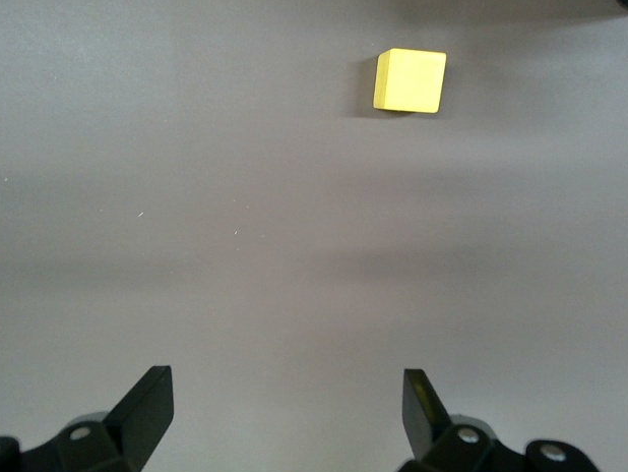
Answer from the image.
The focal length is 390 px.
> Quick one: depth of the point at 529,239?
44.9 cm
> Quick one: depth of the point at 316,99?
38.6 cm
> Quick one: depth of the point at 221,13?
35.6 cm
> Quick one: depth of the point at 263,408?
50.0 cm
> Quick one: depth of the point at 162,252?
42.5 cm
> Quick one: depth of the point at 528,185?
42.8 cm
